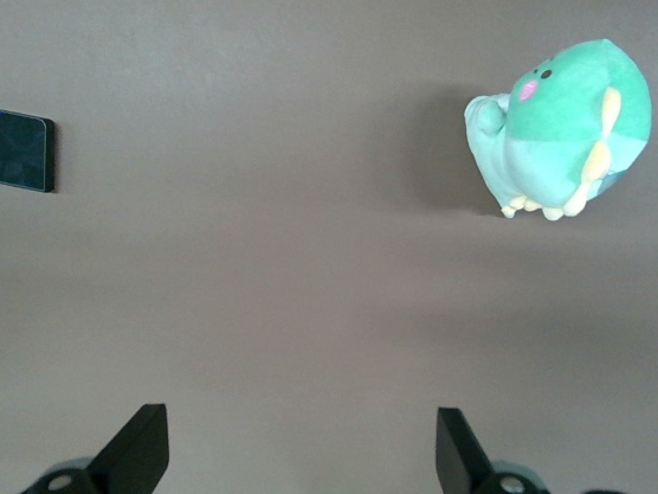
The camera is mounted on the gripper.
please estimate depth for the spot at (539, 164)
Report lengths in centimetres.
35.4 cm.
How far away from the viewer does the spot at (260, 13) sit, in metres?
0.490 m.
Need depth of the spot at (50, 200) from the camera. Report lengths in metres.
0.556 m.
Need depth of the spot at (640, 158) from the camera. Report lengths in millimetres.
498 mm.
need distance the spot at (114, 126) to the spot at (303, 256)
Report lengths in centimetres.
26.5 cm.
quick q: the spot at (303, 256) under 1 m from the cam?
Yep.
